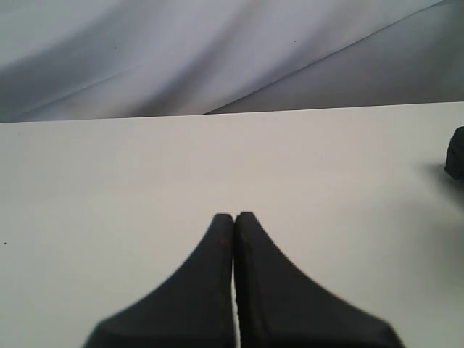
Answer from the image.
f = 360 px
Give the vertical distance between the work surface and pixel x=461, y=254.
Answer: 0.0 cm
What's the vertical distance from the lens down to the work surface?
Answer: 27.8 cm
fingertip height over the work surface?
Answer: 18.9 cm
